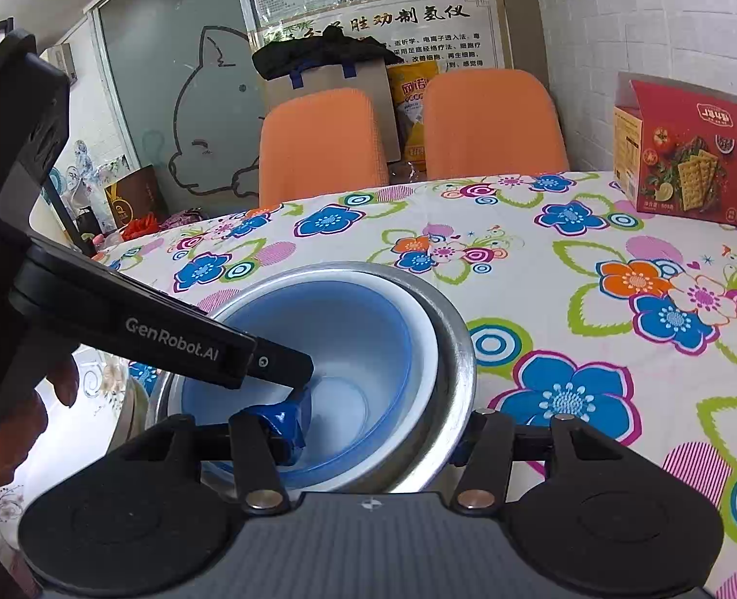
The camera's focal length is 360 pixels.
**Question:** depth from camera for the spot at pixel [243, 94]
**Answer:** Approximately 50.7in.

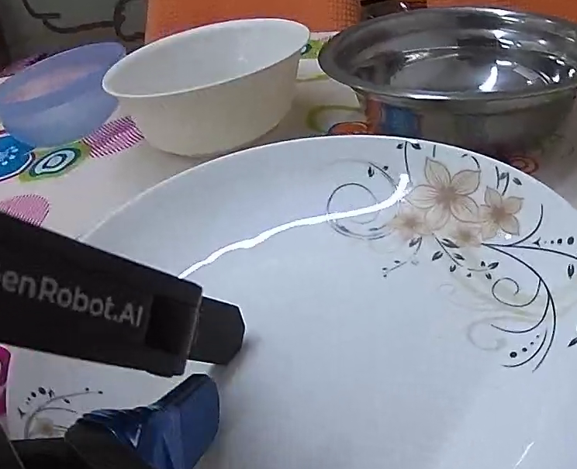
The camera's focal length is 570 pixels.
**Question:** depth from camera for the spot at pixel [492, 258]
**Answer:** Approximately 6.6in.

